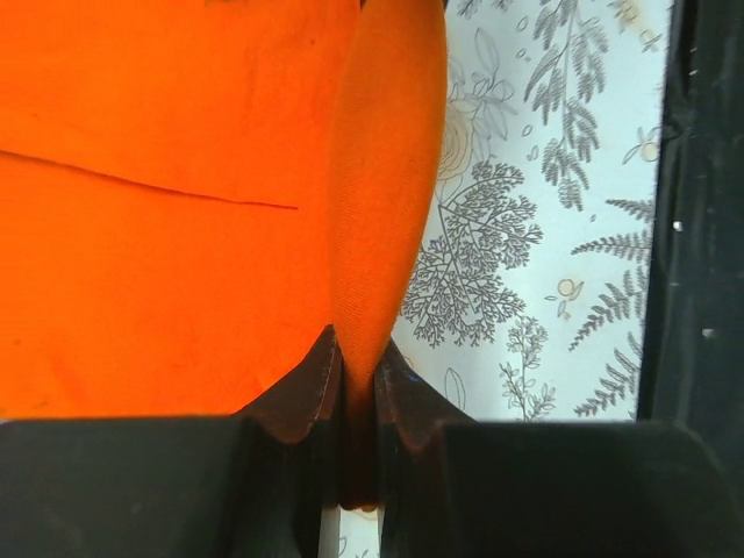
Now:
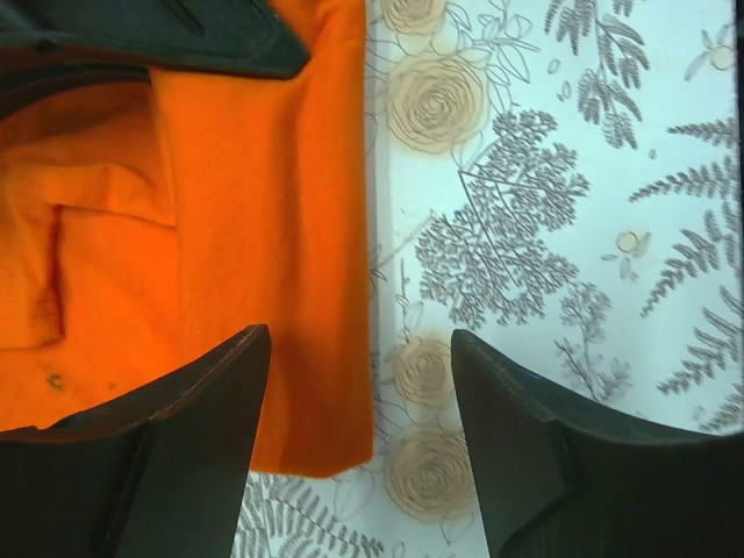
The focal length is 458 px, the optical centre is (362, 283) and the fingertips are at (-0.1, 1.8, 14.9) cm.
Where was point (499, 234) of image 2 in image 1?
[465, 265]
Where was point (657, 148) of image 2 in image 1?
[596, 213]
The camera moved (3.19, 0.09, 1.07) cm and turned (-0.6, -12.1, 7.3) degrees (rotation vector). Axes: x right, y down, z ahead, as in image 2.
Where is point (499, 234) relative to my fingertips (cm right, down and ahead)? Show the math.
In image 1: (465, 265)
Lens distortion: small
Corrected for the turn = (465, 265) rotated by (0.6, 12.1, -7.3) degrees = (569, 238)
Shift in x = 569 - 499 = 70 px
Pixels from centre = 569 - 362 = 207 px
Depth = (focal length * move right - pixels from centre * move ahead) / shift = (458 * 3.19 - 207 * 1.07) / 70 = (1461.02 - 221.49) / 70 = 1239.53 / 70 = 17.7 cm
Right of the camera = (x - centre x) * depth / focal length = (499 - 362) * 17.7 / 458 = 5.3 cm
Down from the camera = (y - centre y) * depth / focal length = (234 - 283) * 17.7 / 458 = -1.9 cm
From the fingertips = (right, down, depth) - fingertips = (5.3, -1.9, 17.7) - (-0.1, 1.8, 14.9) = (5.4, -3.7, 2.8) cm
Between the fingers? no
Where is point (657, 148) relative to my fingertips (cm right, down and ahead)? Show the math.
In image 1: (596, 213)
Lens distortion: small
Corrected for the turn = (596, 213) rotated by (0.6, 12.1, -7.3) degrees = (722, 157)
Shift in x = 722 - 657 = 65 px
Pixels from centre = 722 - 362 = 360 px
Depth = (focal length * move right - pixels from centre * move ahead) / shift = (458 * 3.19 - 360 * 1.07) / 65 = (1461.02 - 385.2) / 65 = 1075.82 / 65 = 16.6 cm
Right of the camera ≈ 10.9 cm
Down from the camera ≈ -5.0 cm
From the fingertips = (right, down, depth) - fingertips = (10.9, -5.0, 16.6) - (-0.1, 1.8, 14.9) = (11.0, -6.8, 1.7) cm
Between the fingers? no
